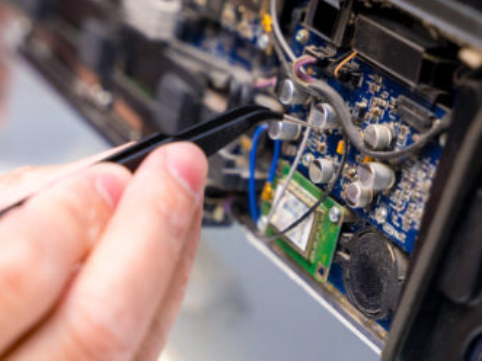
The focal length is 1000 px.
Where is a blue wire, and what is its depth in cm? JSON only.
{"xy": [252, 173], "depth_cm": 26.8}
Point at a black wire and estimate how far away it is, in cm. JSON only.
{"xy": [319, 200], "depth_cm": 25.0}
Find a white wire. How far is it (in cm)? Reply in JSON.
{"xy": [290, 172], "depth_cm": 25.9}
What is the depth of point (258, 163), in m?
0.27
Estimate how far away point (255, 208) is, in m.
0.27
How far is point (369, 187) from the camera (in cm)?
23.3
